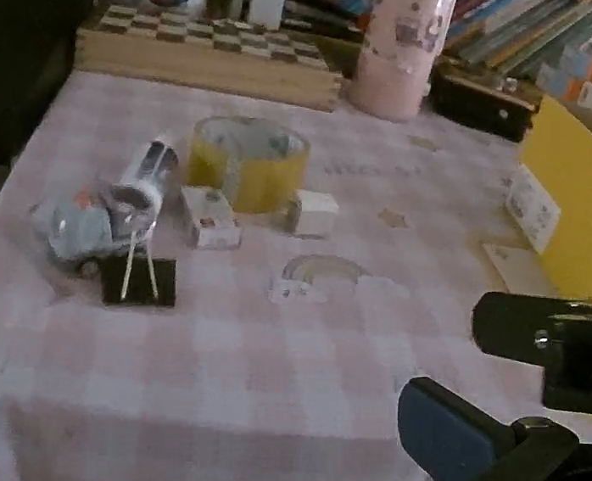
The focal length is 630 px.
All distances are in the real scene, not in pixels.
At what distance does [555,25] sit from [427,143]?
0.425m

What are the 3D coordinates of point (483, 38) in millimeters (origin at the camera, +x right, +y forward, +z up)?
(297, 916, 306)

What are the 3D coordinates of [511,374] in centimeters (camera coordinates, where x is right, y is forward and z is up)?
(13.9, 38.2, -8.4)

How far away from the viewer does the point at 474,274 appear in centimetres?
47.3

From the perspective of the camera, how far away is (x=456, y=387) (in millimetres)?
360

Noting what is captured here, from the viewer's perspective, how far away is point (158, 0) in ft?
2.610

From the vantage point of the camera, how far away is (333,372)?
34.4 centimetres

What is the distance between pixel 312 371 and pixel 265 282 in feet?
0.253

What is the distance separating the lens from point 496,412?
349 millimetres

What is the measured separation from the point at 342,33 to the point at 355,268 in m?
0.502

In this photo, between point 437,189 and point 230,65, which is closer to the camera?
point 437,189

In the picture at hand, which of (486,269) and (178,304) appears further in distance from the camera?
(486,269)

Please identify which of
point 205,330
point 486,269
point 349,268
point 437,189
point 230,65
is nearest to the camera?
point 205,330

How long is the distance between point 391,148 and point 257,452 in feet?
1.358

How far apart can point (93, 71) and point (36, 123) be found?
13.4 cm

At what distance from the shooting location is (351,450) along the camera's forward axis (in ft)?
1.022

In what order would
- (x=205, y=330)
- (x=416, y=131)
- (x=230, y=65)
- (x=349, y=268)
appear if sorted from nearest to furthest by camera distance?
(x=205, y=330)
(x=349, y=268)
(x=230, y=65)
(x=416, y=131)

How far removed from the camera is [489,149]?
0.731m

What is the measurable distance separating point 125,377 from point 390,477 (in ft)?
0.499

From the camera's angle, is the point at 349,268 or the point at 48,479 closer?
the point at 48,479

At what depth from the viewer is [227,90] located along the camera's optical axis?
0.663m

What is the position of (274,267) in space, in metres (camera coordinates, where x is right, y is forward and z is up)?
(-0.014, 0.414, -0.018)

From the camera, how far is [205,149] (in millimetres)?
450
